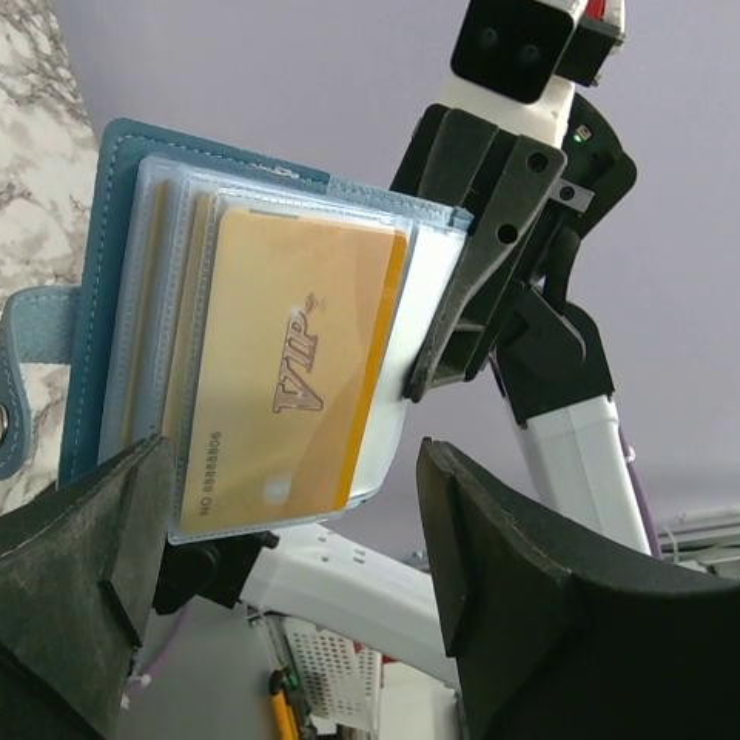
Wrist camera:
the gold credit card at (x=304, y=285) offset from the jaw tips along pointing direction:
1.7 inches
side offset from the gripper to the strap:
left by 2.6 inches
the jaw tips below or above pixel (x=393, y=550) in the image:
above
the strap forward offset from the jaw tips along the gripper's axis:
1.0 inches
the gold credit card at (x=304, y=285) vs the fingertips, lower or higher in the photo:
higher
